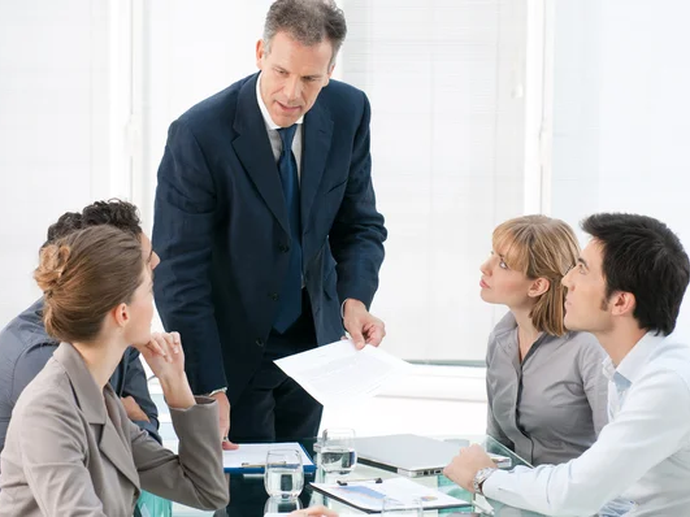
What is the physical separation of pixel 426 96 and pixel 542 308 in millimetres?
3243

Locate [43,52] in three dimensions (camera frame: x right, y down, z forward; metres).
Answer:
(-1.41, -0.96, 8.60)

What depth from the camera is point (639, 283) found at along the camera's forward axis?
3.82 metres

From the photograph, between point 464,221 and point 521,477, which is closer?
point 521,477

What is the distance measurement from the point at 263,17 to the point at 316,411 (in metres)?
3.58

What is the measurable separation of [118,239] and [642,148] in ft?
15.9

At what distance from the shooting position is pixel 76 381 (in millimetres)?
3105

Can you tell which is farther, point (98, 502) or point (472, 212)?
point (472, 212)

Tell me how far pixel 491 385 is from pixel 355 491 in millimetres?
1470

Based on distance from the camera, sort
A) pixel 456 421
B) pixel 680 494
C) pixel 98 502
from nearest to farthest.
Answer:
pixel 98 502
pixel 680 494
pixel 456 421

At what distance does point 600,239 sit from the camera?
13.0ft

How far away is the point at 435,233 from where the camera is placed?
26.9 feet

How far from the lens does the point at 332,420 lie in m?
8.11

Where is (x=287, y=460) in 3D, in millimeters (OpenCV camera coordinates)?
(-109, 386, 3518)

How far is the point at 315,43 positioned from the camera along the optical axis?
13.9ft

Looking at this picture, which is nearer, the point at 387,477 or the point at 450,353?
the point at 387,477

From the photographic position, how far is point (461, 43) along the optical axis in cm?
801

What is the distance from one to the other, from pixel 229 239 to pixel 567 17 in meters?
3.43

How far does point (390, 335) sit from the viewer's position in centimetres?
829

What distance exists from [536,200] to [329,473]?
13.4 ft

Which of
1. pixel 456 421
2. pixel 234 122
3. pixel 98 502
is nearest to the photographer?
pixel 98 502

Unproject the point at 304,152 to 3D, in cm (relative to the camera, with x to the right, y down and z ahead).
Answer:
(-10, -27, 476)

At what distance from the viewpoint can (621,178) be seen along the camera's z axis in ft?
25.6
